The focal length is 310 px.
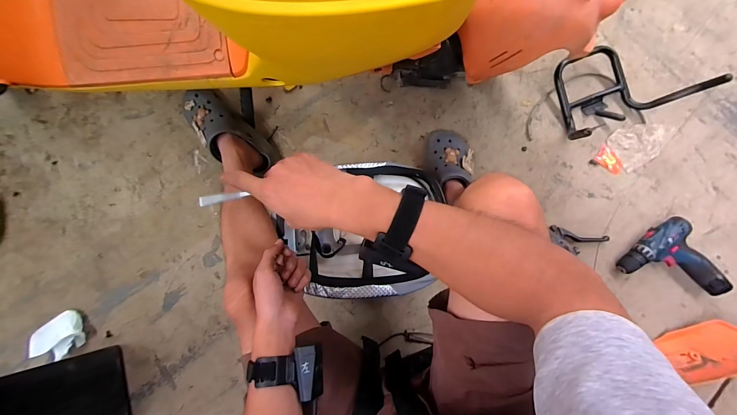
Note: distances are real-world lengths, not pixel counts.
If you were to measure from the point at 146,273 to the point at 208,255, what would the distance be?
0.134 meters

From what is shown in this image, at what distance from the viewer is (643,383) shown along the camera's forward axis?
0.194 metres

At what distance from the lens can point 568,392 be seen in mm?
210

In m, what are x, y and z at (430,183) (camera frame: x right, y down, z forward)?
(0.132, -0.051, 0.666)

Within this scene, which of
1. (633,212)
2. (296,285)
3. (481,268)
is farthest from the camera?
(633,212)

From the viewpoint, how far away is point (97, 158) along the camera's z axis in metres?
0.710

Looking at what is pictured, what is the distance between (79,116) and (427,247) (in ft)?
2.922

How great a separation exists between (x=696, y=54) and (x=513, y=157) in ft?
1.811

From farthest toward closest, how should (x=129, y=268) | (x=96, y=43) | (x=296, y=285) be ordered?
(x=129, y=268) → (x=96, y=43) → (x=296, y=285)

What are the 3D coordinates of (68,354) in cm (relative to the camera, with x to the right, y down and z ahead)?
(-59.7, 29.2, 62.7)

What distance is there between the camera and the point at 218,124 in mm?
688

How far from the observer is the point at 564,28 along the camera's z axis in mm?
489

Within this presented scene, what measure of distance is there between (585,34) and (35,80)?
0.969m

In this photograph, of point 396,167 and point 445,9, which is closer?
point 445,9

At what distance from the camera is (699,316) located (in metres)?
0.718

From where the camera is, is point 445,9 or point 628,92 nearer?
point 445,9

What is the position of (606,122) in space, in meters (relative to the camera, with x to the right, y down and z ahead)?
(0.589, -0.211, 0.778)

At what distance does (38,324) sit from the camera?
611 mm

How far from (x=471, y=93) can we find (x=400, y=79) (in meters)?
0.269

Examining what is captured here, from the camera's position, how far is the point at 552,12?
1.514 feet

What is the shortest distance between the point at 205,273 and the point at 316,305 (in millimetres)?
254

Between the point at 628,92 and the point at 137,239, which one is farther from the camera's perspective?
the point at 628,92

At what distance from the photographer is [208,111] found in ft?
2.253
